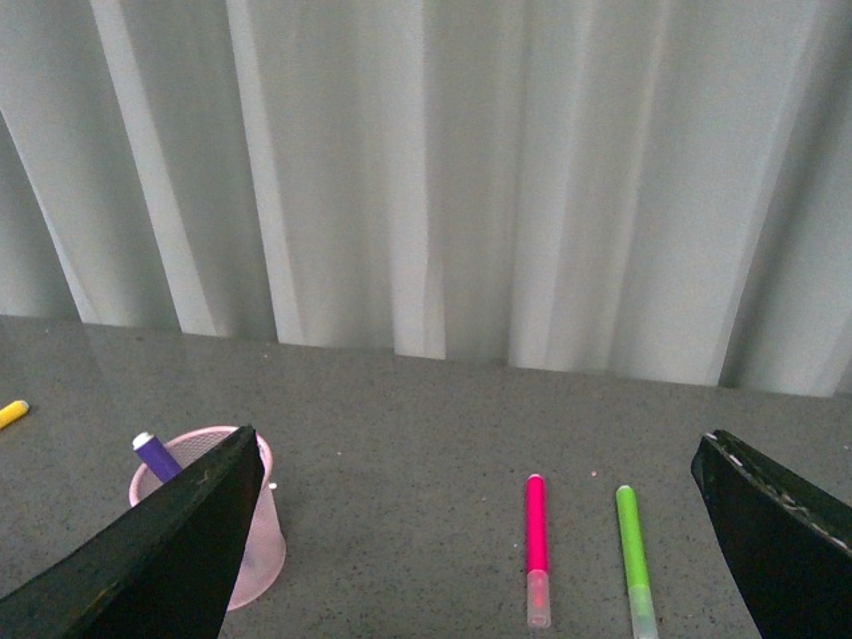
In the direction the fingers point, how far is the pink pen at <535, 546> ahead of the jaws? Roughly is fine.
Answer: about 19 centimeters
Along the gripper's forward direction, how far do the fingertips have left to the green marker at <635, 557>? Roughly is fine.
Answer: about 18 centimeters
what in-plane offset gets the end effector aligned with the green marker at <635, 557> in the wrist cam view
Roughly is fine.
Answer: right 15 centimeters, down 28 centimeters
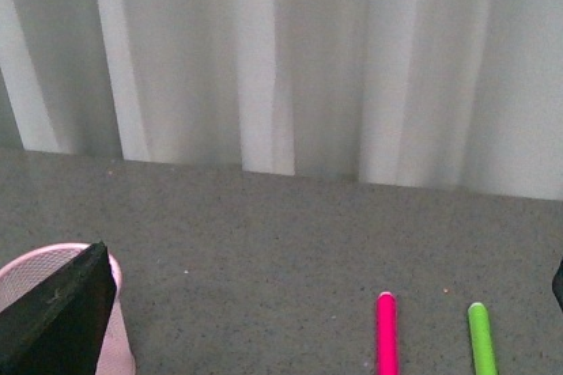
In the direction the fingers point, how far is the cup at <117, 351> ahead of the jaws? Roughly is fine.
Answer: about 18 centimeters
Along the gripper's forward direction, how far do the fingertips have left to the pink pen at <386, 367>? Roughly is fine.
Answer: about 19 centimeters
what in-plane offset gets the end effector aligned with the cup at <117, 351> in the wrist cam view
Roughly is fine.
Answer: left 12 centimeters, down 25 centimeters
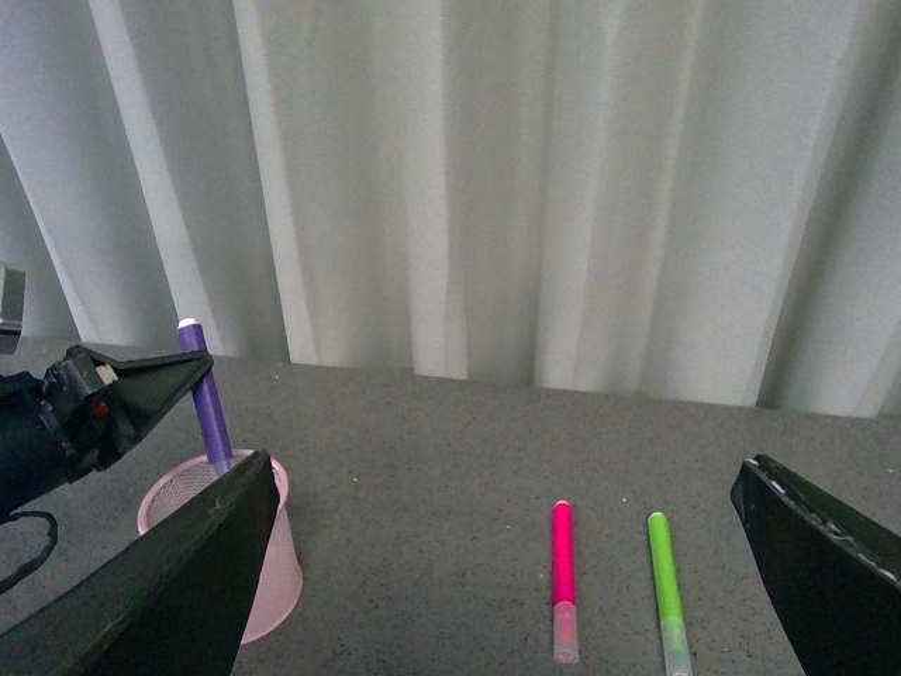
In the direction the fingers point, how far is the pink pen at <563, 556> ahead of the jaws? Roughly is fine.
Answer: about 21 centimeters
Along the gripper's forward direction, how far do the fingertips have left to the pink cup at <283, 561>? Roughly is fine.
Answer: about 18 centimeters
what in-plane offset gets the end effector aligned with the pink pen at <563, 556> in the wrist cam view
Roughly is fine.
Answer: right 8 centimeters, down 28 centimeters
